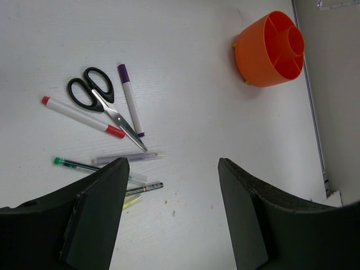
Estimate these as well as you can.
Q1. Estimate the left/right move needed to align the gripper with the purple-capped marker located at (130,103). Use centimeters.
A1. left 7.7 cm

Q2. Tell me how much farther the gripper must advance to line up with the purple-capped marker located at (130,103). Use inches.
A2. 7.5 in

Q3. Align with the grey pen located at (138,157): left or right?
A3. left

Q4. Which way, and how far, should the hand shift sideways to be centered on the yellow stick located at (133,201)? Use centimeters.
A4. left 7.2 cm

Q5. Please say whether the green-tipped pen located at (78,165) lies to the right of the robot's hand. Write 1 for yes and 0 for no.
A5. 0

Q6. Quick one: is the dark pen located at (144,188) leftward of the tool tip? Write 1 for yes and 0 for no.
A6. 1

